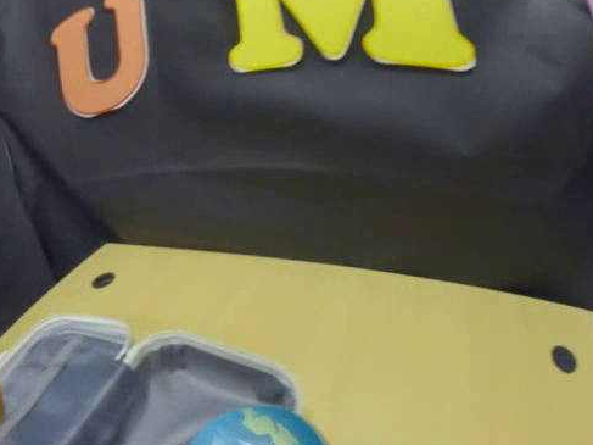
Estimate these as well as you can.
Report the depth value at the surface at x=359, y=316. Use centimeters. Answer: 57.4 cm
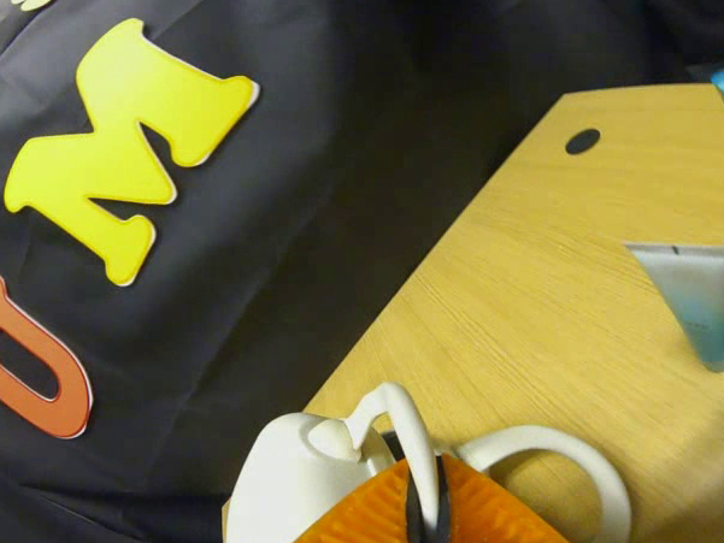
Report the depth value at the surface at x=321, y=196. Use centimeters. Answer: 50.3 cm
